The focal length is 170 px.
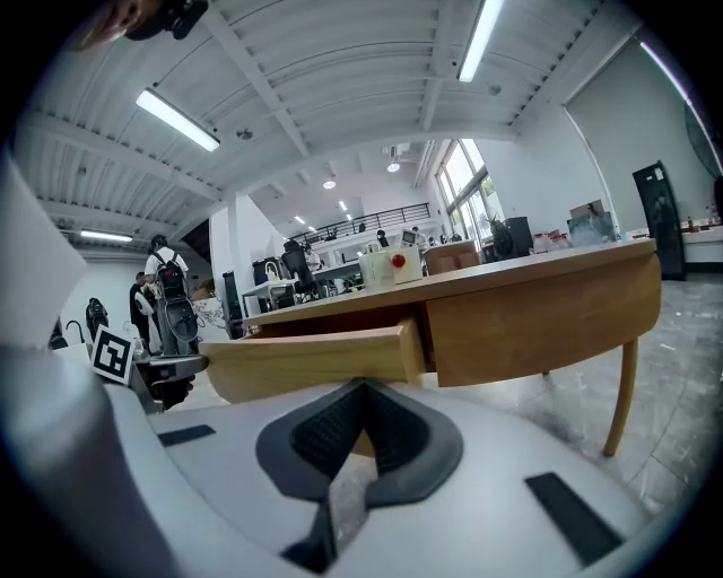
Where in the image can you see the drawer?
(316, 359)

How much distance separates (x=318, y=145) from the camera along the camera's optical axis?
7.229 ft

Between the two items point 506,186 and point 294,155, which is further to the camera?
point 506,186

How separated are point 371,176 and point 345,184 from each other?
3.576 feet

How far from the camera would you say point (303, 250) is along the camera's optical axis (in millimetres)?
2601

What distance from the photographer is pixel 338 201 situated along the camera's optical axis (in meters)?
6.267

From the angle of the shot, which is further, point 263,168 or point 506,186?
point 506,186

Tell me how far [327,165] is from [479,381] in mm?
7750

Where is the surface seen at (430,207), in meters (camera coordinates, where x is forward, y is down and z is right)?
(6.225, -3.415, 2.689)

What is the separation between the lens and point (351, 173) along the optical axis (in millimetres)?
6053

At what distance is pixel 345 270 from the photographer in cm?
201.2

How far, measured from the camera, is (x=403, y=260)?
393mm

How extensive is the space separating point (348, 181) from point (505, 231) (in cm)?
586.7

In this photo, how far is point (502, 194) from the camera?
3074 millimetres

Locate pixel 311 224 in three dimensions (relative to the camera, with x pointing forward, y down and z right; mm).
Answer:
(6531, -2761, -2170)

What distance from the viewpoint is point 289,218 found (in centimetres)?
646.9

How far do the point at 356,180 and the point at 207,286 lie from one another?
20.388 ft

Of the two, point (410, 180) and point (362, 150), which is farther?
point (410, 180)
